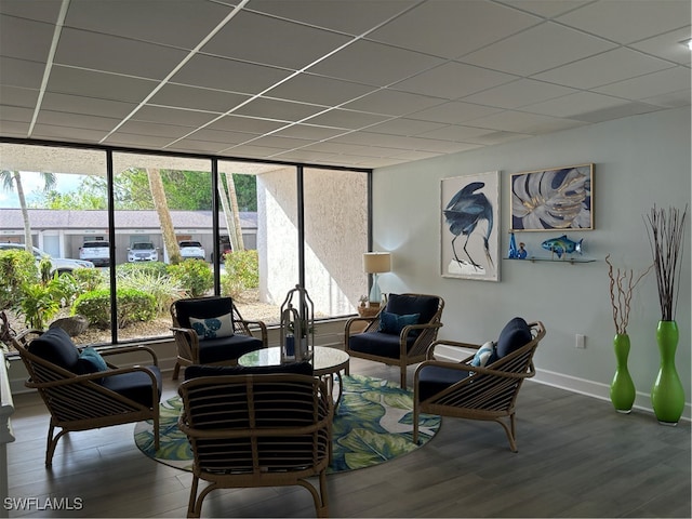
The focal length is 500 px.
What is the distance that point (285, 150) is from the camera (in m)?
5.87

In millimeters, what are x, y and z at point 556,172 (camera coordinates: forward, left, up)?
(4918, -2058, 852)

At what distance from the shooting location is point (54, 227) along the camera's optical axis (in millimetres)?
5418

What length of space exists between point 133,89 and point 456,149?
12.0 ft

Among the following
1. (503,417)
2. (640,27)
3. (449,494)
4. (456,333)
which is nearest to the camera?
(640,27)

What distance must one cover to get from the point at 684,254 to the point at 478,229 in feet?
6.99

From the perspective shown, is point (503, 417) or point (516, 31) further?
point (503, 417)

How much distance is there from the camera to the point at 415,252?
6730mm

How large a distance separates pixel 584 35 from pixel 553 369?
3.49 m

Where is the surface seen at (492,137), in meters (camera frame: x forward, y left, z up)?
(5.18, -1.51, 1.25)

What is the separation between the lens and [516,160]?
17.6 feet

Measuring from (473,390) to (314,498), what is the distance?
1.42 m

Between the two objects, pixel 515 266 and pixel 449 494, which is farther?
pixel 515 266

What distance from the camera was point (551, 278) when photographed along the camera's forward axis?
5043mm

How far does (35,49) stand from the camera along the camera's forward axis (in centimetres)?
267

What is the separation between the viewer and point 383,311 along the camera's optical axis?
562cm

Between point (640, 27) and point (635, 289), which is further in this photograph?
point (635, 289)

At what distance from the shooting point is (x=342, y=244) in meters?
7.71

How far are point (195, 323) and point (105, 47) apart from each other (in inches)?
126

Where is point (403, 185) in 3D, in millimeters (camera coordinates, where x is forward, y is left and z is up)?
(6875, -791, 1013)

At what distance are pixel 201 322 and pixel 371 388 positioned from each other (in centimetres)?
190

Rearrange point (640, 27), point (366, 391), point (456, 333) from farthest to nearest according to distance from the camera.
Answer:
1. point (456, 333)
2. point (366, 391)
3. point (640, 27)

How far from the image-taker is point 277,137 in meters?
5.09
